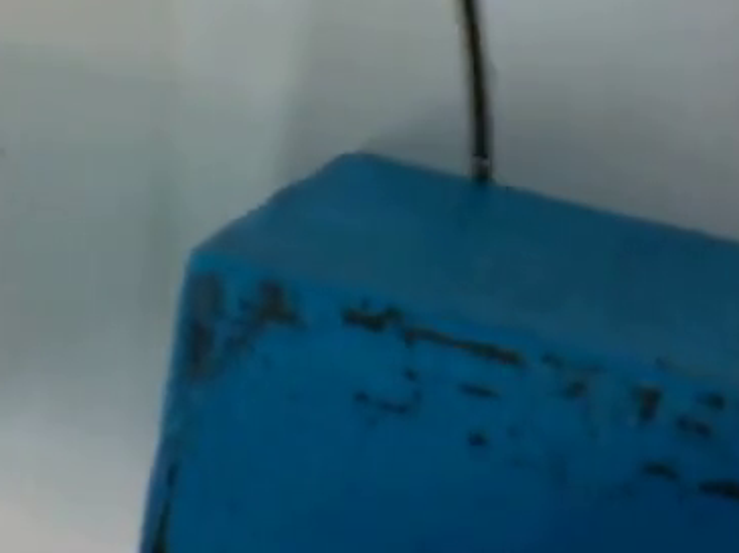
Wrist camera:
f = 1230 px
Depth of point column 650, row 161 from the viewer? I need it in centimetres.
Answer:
13.0 cm
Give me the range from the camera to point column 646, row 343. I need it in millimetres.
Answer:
89 mm
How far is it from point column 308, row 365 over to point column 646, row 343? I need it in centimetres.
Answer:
2.5 cm
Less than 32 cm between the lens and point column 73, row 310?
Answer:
Yes
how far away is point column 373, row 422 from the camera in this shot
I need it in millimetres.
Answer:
89 mm
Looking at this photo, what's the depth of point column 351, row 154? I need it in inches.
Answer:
5.3 in
